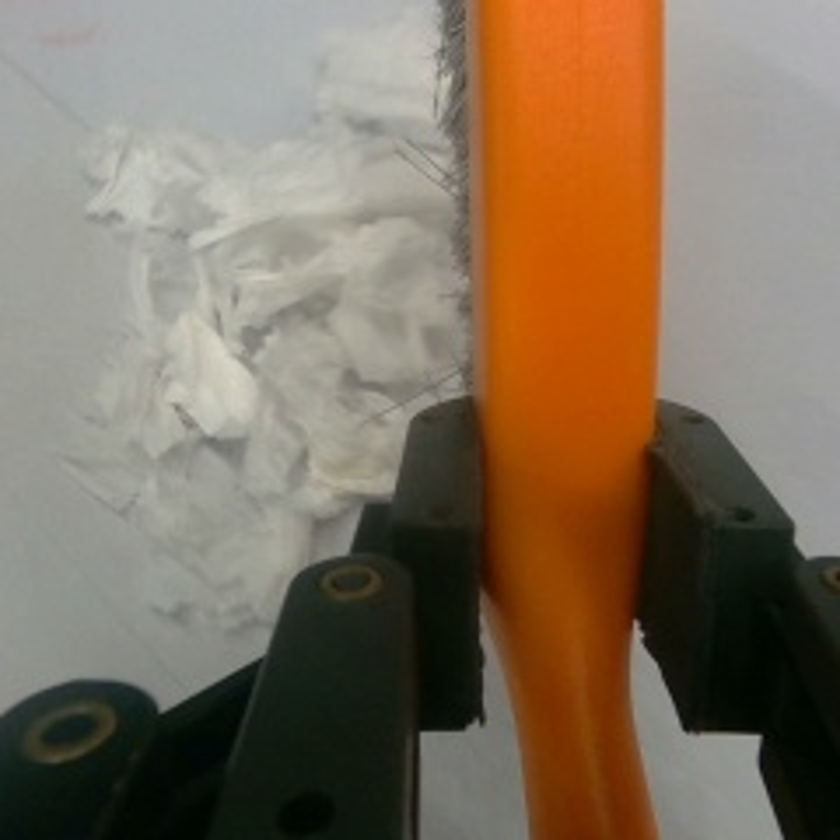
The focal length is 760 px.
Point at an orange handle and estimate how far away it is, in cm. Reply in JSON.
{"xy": [565, 54], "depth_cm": 8.5}
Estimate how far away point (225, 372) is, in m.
0.214
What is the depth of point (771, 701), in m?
0.077
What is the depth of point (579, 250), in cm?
8.8
